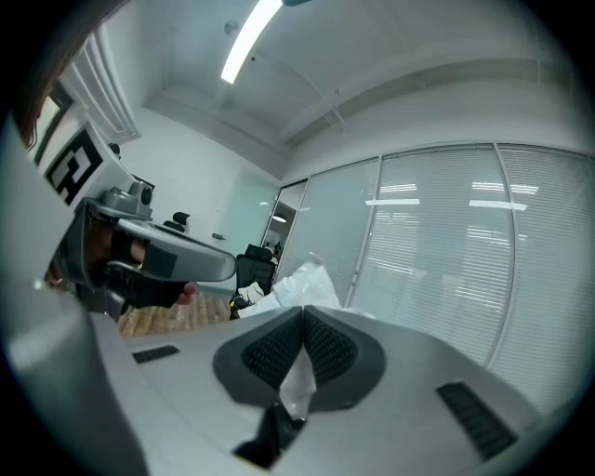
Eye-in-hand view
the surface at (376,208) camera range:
1.13 metres
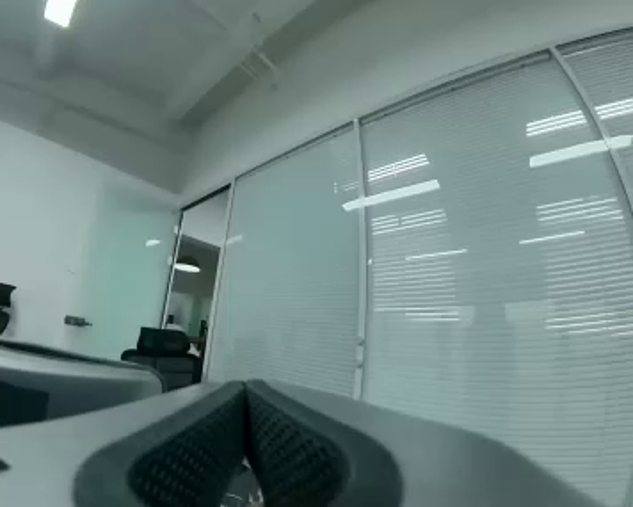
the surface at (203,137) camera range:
2.70 metres
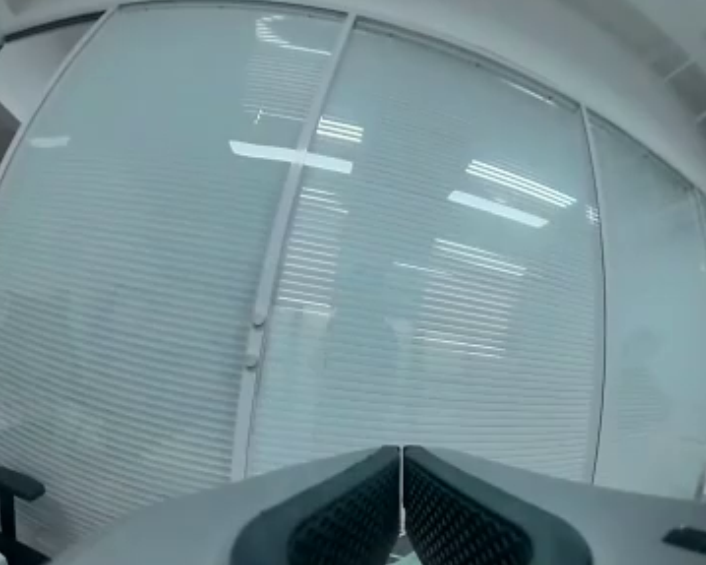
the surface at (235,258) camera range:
0.73 metres
